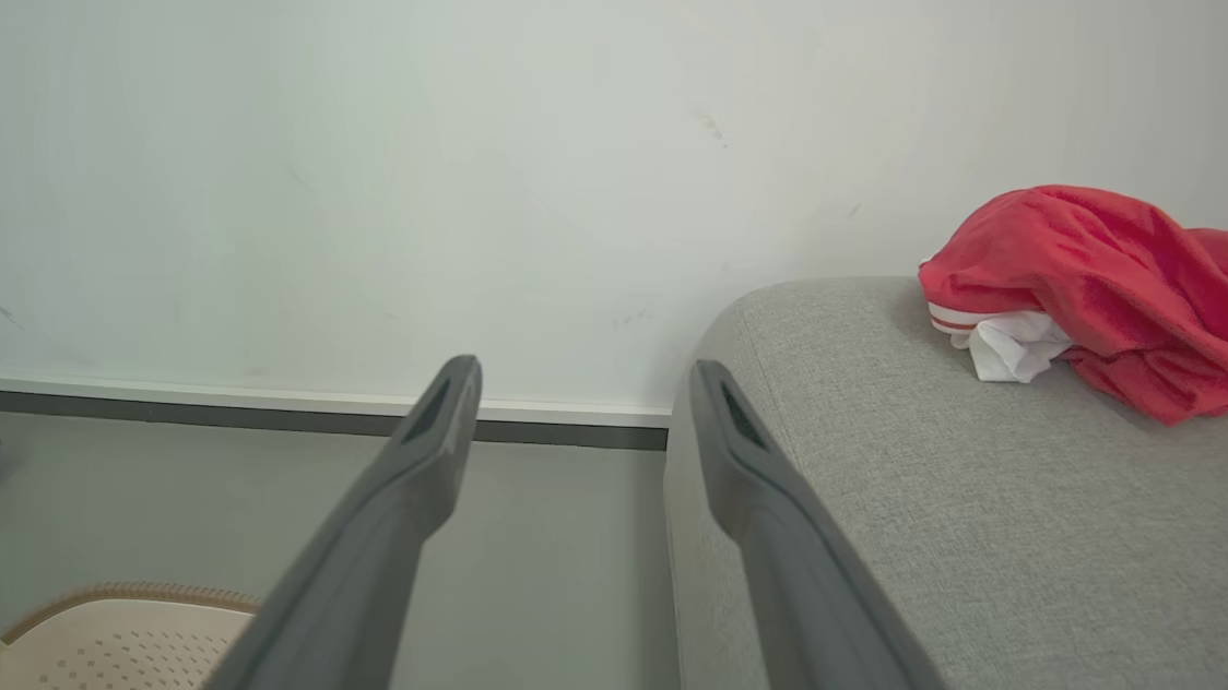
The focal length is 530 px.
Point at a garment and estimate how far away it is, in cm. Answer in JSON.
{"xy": [1107, 298], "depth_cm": 24.1}
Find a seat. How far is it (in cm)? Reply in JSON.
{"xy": [987, 515], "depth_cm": 22.6}
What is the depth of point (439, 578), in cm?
57.5
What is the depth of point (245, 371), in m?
0.708
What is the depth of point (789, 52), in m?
0.469
